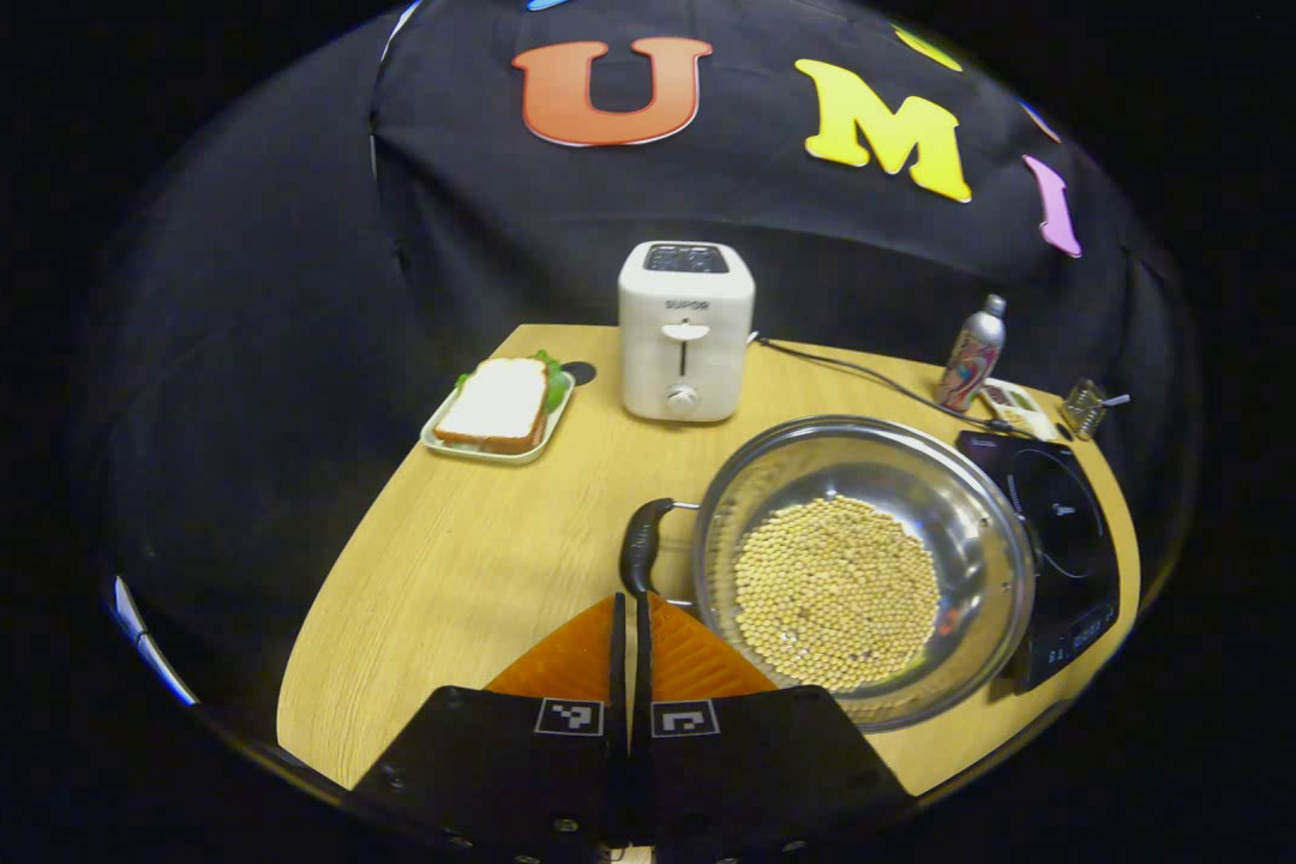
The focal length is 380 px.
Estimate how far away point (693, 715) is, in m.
0.062
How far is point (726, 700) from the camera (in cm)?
6.7
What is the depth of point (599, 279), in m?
0.584
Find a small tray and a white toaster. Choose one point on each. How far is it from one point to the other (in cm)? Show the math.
Small tray: pixel (467, 451), depth ≈ 33.5 cm
White toaster: pixel (685, 280), depth ≈ 30.7 cm
Difference in the image plane ≈ 26.5 cm
Depth difference = 33.5 - 30.7 = 2.8 cm
Straight-line distance = sqrt(difference in the image plane^2 + depth difference^2) = sqrt(26.5^2 + 2.8^2) = 26.6 cm
